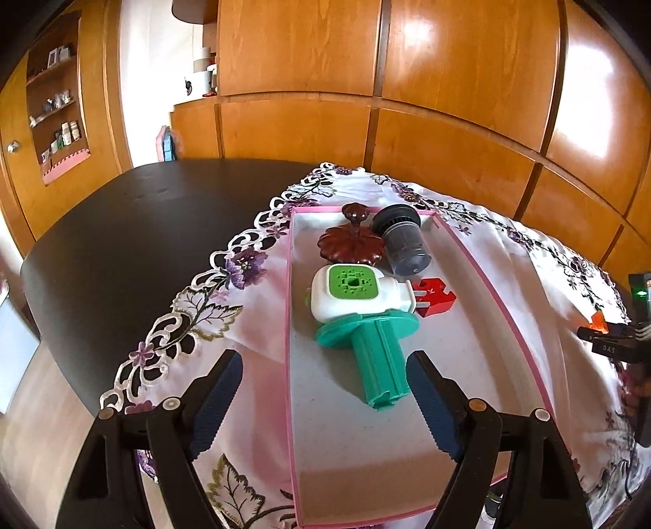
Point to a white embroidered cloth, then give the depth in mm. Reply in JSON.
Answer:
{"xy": [261, 309], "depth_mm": 208}

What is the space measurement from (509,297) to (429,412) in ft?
0.790

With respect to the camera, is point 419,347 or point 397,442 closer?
point 397,442

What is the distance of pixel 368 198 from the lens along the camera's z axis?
0.364 meters

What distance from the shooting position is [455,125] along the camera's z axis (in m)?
0.370

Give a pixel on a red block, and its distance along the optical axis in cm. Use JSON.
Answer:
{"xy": [433, 295], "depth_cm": 20.5}

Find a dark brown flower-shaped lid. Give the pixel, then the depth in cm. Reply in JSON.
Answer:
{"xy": [350, 243], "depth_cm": 22.3}

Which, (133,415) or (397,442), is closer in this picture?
(133,415)

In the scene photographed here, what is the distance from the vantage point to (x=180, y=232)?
0.978 ft

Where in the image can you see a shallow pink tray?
(494, 285)

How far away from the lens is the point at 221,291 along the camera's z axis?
0.726ft

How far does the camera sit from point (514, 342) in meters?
0.165

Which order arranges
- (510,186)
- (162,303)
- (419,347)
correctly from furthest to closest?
1. (510,186)
2. (162,303)
3. (419,347)

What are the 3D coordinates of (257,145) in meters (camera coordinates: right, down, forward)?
(-0.159, -0.334, 0.521)

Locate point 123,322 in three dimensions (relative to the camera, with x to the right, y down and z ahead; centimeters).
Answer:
(-19.8, 3.8, 18.7)

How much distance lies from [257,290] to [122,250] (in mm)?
238

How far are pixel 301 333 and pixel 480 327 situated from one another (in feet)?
0.537

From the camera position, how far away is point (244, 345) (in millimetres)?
182

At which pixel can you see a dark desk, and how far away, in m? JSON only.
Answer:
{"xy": [134, 228], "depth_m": 0.309}

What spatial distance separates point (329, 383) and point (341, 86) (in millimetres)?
514

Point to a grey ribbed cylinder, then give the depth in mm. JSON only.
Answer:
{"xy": [400, 238], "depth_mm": 224}

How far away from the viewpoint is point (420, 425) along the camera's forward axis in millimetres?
140

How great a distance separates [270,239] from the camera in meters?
0.284
